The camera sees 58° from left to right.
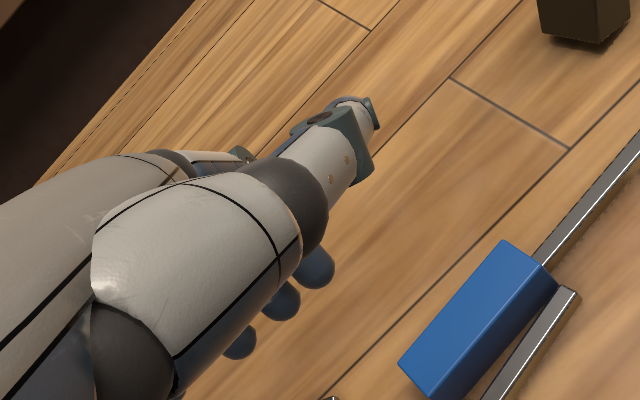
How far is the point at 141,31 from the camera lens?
2.102 metres

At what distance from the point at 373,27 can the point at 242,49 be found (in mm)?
229

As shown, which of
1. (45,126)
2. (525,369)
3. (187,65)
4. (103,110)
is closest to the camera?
(525,369)

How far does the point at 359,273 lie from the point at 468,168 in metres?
0.115

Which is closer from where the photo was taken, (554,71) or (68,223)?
(68,223)

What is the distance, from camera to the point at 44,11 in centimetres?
194.1

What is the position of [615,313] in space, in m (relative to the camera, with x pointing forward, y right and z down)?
(0.319, 0.163, 0.062)

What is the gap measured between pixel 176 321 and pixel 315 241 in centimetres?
3.8

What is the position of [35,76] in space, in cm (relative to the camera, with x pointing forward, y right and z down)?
(203.3, -99.9, -43.4)

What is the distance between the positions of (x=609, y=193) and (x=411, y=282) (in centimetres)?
14.2

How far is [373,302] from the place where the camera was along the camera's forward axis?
0.426m

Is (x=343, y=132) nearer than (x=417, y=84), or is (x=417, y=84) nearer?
(x=343, y=132)

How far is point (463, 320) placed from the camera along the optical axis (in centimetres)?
33.8

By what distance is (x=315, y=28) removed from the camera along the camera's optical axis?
674 mm

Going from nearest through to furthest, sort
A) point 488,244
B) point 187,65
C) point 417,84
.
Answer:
1. point 488,244
2. point 417,84
3. point 187,65

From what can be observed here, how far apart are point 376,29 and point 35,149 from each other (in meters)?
1.925

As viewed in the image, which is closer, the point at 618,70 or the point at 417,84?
the point at 618,70

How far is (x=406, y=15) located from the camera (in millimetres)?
575

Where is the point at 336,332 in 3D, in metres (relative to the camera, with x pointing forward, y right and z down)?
(0.434, 0.012, 0.099)

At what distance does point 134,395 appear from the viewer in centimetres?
7.7

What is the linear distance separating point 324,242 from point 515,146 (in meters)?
0.172

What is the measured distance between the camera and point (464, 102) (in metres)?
0.468

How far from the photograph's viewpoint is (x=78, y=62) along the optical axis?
2067 mm
